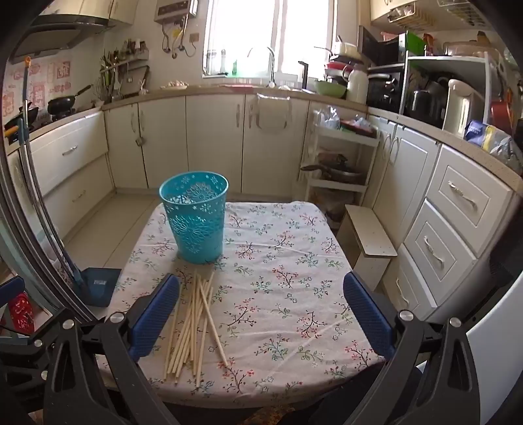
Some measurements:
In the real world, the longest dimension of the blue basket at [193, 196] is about 7 inches.
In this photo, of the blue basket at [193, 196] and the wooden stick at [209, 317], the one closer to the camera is the wooden stick.
